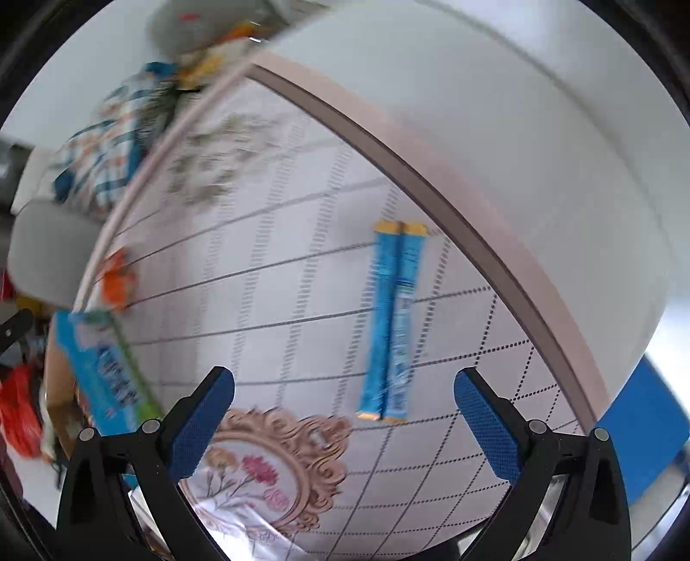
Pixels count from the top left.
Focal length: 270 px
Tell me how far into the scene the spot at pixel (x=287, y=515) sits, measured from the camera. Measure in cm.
I'd estimate 25.9 cm.
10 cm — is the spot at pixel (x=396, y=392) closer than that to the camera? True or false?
false
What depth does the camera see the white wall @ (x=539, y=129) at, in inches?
8.1 in from the camera.
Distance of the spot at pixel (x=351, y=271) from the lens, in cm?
It's 24.4 cm away.
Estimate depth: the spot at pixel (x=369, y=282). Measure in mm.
Estimated at 241 mm.
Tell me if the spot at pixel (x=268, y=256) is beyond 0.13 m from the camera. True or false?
true
